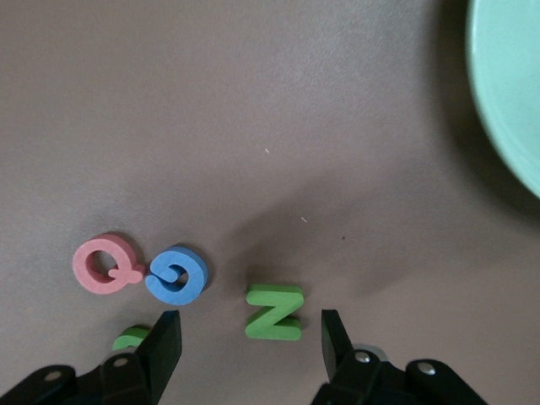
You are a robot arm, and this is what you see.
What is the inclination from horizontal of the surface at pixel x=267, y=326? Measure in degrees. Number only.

3

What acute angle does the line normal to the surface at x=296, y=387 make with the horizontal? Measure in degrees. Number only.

90

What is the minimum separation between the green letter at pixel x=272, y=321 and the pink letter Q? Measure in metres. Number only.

0.057

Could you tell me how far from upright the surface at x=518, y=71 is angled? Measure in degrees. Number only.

82

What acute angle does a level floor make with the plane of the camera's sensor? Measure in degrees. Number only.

11

